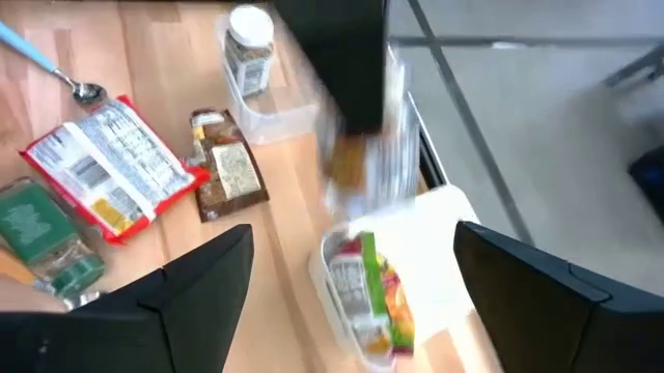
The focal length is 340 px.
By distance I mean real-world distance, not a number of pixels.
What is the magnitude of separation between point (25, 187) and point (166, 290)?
0.330 metres

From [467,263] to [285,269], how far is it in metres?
0.306

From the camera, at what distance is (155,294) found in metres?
0.063

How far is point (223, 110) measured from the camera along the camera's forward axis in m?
0.399

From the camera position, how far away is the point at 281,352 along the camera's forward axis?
0.350 metres

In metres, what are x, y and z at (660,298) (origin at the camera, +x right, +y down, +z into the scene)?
(0.060, 0.021, 0.061)

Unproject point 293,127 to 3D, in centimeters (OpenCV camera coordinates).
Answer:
(-4.9, -7.5, 45.0)

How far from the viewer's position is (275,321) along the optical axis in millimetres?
359

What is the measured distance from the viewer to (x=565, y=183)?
75.70 inches

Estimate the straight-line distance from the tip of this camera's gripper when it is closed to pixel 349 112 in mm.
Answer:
44

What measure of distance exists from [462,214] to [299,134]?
0.754 feet

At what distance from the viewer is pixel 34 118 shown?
0.353 m

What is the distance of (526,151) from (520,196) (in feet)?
1.011

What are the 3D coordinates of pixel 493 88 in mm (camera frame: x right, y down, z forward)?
(975, -572, 2006)

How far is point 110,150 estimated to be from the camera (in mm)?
331

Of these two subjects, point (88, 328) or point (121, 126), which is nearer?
point (88, 328)

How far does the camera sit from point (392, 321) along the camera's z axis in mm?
282

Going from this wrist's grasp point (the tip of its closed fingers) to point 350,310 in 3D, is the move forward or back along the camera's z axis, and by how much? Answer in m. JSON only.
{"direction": "forward", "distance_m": 0.185}

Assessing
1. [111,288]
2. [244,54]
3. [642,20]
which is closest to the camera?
[111,288]

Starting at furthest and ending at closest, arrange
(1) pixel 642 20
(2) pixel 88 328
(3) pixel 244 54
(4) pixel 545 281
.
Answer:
(1) pixel 642 20 → (3) pixel 244 54 → (4) pixel 545 281 → (2) pixel 88 328

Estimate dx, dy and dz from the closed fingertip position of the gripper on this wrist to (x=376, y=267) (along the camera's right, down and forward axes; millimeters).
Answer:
(31, 57, 195)

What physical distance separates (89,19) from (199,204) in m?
0.277

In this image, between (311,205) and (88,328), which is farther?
(311,205)

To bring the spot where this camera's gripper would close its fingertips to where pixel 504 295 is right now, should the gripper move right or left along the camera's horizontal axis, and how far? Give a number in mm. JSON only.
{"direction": "right", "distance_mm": 32}

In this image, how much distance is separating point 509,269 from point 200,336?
0.235 ft

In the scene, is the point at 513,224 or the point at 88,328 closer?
the point at 88,328

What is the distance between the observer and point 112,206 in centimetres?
31.9
